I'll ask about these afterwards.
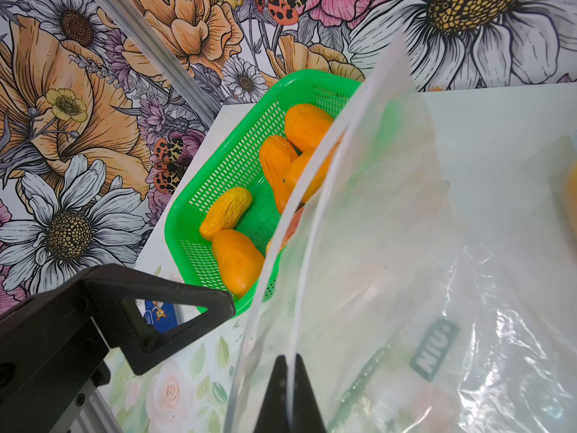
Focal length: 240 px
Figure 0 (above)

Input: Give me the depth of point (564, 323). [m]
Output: 0.233 metres
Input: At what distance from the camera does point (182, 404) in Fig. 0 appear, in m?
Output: 0.370 metres
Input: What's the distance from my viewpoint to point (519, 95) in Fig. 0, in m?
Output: 0.345 metres
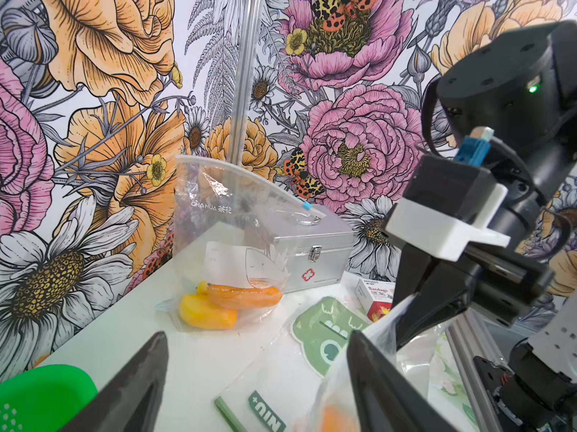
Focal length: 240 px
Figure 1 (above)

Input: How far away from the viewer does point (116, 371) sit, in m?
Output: 0.377 metres
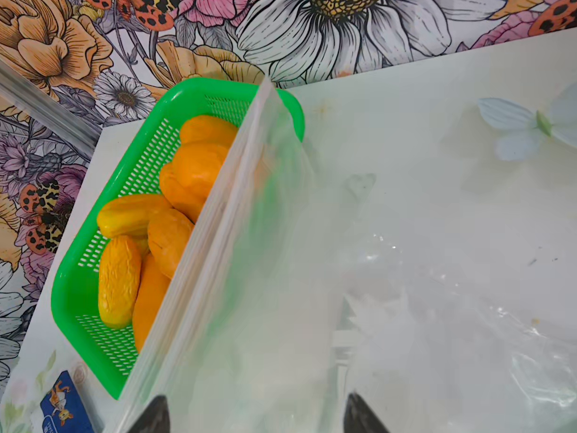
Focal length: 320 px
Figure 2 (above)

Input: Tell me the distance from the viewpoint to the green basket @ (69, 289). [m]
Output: 0.408 metres
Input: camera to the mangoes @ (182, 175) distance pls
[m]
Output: 0.381 metres
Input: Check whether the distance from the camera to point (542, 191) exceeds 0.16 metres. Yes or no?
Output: Yes
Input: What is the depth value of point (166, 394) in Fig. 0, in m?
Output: 0.389 metres
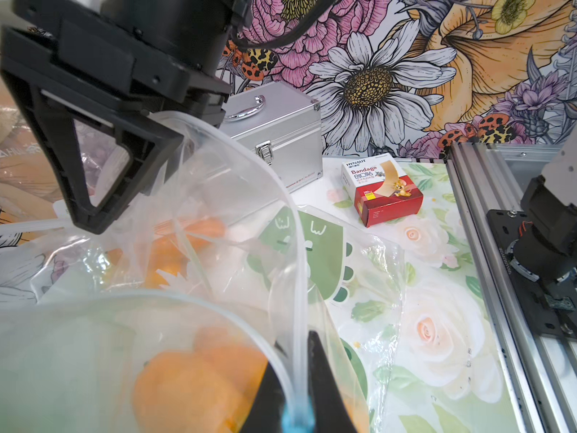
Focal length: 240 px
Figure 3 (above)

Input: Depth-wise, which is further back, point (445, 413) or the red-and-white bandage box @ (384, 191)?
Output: The red-and-white bandage box @ (384, 191)
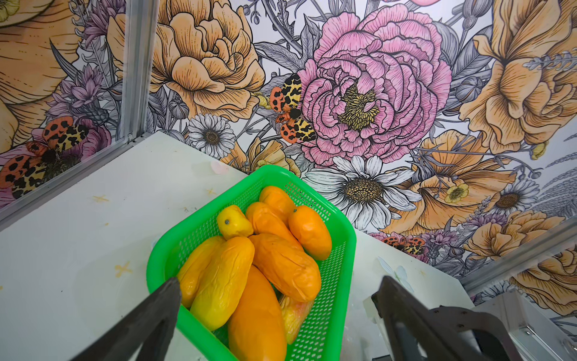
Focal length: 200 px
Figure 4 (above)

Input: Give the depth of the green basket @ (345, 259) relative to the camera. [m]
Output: 0.393 metres
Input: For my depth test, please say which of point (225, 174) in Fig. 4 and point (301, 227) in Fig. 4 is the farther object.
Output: Point (225, 174) in Fig. 4
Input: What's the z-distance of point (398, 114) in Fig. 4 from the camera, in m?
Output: 0.471 metres
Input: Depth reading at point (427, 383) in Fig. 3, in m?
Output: 0.288 metres
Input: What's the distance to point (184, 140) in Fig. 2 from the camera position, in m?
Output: 0.466 metres
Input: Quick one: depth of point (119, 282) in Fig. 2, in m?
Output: 0.387 metres
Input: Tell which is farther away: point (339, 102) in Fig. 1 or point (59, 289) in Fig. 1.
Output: Point (339, 102) in Fig. 1
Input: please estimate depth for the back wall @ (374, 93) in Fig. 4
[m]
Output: 0.453 metres
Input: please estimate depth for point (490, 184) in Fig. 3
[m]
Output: 0.469 metres
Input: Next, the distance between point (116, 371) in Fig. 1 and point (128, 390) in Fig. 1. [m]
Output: 0.440 metres
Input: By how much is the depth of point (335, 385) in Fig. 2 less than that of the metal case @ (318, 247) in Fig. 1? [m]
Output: 0.275 metres
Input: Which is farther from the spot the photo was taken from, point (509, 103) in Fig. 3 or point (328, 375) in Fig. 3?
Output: Point (509, 103) in Fig. 3
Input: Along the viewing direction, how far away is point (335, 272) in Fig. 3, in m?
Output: 0.382 metres
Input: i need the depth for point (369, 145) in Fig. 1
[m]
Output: 0.714 metres
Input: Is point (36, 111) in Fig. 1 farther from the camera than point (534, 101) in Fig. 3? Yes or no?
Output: No
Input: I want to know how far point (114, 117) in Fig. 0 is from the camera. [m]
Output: 0.554 metres
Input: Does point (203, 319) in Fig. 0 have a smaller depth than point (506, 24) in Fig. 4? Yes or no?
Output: Yes
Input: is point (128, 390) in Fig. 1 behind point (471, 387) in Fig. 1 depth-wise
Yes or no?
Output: No
